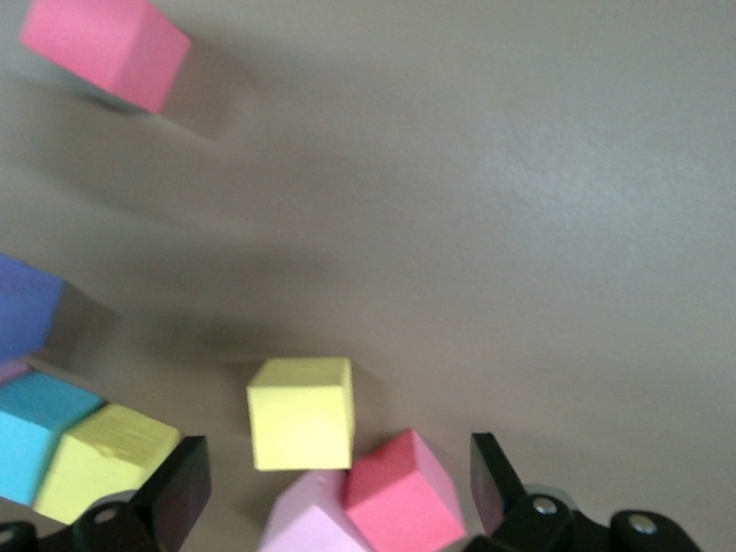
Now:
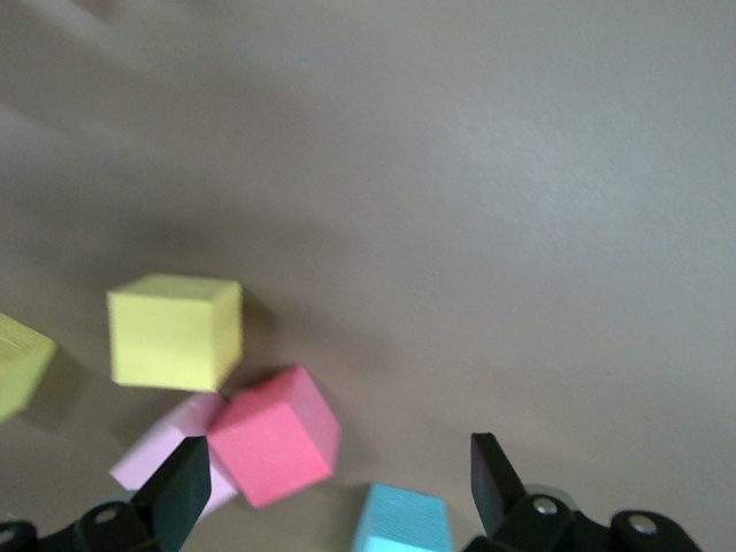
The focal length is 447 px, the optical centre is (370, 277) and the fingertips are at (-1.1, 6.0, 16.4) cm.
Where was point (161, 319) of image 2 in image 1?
[298, 407]
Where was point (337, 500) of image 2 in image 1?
out of view
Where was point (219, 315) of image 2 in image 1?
[345, 396]
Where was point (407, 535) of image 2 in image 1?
out of view
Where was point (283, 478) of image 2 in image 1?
[421, 543]
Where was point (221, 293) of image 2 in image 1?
[344, 375]
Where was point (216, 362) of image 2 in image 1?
[349, 440]
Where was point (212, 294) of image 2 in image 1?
[339, 378]
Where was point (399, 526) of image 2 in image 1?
out of view
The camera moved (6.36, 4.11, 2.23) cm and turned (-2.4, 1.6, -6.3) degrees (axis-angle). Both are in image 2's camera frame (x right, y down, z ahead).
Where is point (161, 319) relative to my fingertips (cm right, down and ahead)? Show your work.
Same point in image 1: (298, 407)
Lens distortion: small
With the camera's turn undone = (298, 407) rotated by (2.4, -1.6, 6.3) degrees = (273, 378)
Shift in x = 273 − 161 = 112 px
Pixels from centre = 273 − 370 = -97 px
Depth = (focal length × move right − pixels from centre × move ahead) ÷ shift = (447 × 6.36 − (-97) × 2.23) ÷ 112 = (2842.92 − (-216.31)) ÷ 112 = 3059.23 ÷ 112 = 27.3 cm
Right of the camera = (x − centre x) × depth ÷ focal length = (161 − 370) × 27.3 ÷ 447 = -12.8 cm
Down from the camera = (y − centre y) × depth ÷ focal length = (319 − 277) × 27.3 ÷ 447 = 2.6 cm
From the fingertips = (right, down, depth) − fingertips = (-12.8, 2.6, 27.3) − (-1.1, 6.0, 16.4) = (-11.7, -3.4, 10.9) cm
Would closing now pinch that exact spot? no
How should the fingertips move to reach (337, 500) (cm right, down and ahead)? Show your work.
Same point in image 1: out of view, so can't triangulate
Depth ≈ 36.0 cm
Right of the camera = (x − centre x) × depth ÷ focal length = (337 − 370) × 36.0 ÷ 447 = -2.7 cm
Down from the camera = (y − centre y) × depth ÷ focal length = (500 − 277) × 36.0 ÷ 447 = 18.0 cm
From the fingertips = (right, down, depth) − fingertips = (-2.7, 18.0, 36.0) − (-1.1, 6.0, 16.4) = (-1.6, 12.0, 19.6) cm
Would closing now pinch that exact spot? no
